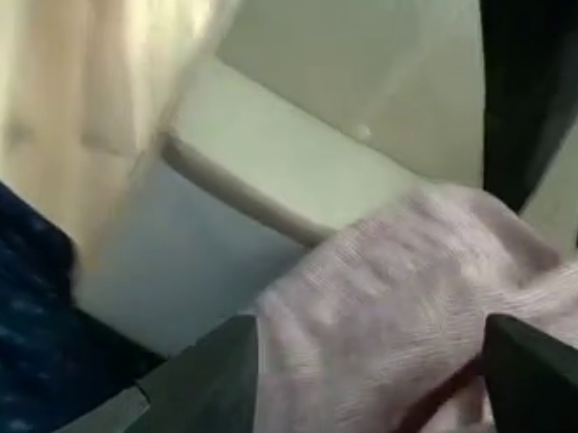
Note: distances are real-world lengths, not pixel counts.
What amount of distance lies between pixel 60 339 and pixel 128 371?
0.100 feet

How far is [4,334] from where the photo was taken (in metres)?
0.215

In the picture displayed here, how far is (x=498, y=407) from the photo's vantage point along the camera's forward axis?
0.095 meters

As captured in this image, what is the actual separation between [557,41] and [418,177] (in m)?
0.362

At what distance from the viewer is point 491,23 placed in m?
0.175

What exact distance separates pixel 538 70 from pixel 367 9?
267 mm

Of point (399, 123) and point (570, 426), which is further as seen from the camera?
point (399, 123)

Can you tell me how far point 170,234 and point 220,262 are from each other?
0.060 ft

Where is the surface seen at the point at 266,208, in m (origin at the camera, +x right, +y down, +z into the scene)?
(-0.006, -0.002, 0.163)

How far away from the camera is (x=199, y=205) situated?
16.7 cm

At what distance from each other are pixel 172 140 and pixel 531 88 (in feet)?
0.341

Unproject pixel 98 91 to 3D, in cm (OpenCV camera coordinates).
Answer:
(-13.5, -8.8, 41.4)

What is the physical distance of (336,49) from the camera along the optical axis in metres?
0.432

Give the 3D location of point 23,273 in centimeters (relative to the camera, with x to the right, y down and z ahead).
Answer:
(-10.6, 2.3, 23.0)

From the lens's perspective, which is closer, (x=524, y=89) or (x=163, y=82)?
(x=524, y=89)

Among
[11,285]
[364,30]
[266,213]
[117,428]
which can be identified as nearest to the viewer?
[117,428]

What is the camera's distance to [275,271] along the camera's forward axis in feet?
0.592

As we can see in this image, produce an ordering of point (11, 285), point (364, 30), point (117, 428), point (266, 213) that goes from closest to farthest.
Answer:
point (117, 428), point (266, 213), point (11, 285), point (364, 30)

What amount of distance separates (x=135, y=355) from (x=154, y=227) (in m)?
0.084

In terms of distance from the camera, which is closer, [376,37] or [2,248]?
[2,248]

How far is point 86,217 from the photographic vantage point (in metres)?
0.357

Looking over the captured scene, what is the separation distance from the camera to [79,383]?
22.1 centimetres

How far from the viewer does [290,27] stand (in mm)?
420
